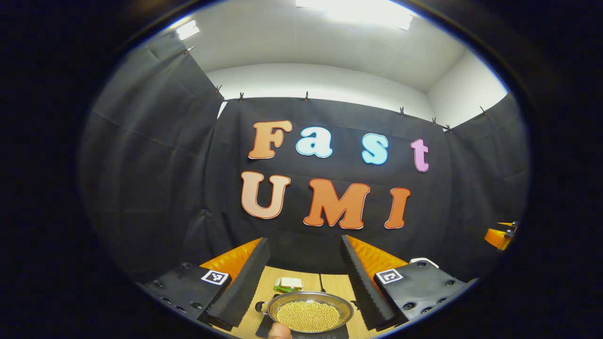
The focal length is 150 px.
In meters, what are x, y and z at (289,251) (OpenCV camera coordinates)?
(-0.070, 0.562, 0.806)

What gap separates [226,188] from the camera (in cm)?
93.8

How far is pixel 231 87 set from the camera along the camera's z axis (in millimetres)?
1934

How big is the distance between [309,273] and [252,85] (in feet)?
8.649

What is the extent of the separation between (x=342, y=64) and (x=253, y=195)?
267.1 centimetres

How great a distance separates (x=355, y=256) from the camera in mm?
102

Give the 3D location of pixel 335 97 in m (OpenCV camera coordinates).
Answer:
(0.301, -0.732, 1.158)

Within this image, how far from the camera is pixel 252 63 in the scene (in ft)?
6.807

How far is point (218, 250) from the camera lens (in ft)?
2.556

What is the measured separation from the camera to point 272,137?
96.8 cm

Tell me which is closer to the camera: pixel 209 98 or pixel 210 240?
pixel 210 240

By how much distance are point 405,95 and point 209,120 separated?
259.4 cm

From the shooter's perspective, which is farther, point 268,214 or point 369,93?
point 369,93

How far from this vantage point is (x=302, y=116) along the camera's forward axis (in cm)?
99.4

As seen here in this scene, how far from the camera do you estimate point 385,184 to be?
79.3 cm

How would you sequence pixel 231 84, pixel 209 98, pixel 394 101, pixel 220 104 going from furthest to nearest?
pixel 231 84 → pixel 394 101 → pixel 220 104 → pixel 209 98

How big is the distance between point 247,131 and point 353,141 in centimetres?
74.3
